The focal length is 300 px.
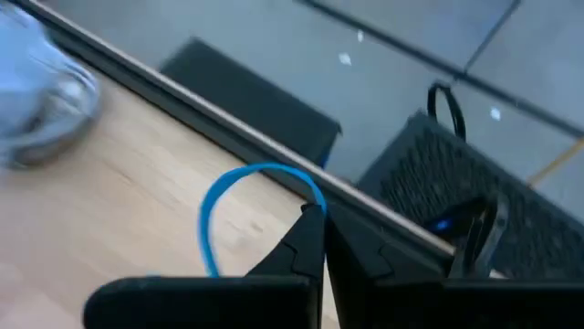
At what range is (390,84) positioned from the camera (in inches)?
49.32

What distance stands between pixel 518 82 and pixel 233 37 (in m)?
1.29

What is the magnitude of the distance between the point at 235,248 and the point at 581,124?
162.0cm

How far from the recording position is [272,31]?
133.4 centimetres

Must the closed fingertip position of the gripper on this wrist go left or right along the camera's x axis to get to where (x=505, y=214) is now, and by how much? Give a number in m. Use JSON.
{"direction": "right", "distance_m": 0.148}

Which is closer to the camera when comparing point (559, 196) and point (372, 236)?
point (372, 236)

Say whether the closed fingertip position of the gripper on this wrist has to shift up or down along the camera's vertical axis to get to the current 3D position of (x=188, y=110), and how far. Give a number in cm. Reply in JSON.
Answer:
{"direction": "up", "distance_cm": 6.4}

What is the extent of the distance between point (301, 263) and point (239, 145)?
18.3 centimetres

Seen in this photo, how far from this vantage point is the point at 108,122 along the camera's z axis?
253 mm

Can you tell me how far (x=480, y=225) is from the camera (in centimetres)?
21.5

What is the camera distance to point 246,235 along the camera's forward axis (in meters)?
0.22

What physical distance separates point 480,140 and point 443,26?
2.017 feet

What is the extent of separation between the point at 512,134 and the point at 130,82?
1395 mm

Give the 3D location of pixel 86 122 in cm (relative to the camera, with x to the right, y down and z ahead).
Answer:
(-17.1, -3.6, 24.1)

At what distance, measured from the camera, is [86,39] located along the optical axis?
0.860 ft

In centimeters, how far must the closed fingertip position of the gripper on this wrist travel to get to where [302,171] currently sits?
13.0

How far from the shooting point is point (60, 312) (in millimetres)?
198

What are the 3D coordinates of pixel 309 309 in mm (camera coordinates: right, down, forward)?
(2, 17, 35)

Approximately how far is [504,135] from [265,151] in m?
1.29

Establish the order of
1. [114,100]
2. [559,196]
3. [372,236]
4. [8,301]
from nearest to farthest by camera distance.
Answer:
1. [372,236]
2. [8,301]
3. [114,100]
4. [559,196]

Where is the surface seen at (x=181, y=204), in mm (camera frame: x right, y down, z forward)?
(-88, 30, 230)

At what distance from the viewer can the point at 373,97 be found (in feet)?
4.02

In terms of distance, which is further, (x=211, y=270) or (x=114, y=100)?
(x=114, y=100)

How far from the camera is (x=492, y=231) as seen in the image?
8.25 inches

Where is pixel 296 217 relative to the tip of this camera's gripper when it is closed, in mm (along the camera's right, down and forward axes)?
(-8, 23, 122)

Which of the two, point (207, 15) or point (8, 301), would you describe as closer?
point (8, 301)

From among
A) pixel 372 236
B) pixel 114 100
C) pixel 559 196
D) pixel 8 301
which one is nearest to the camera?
pixel 372 236
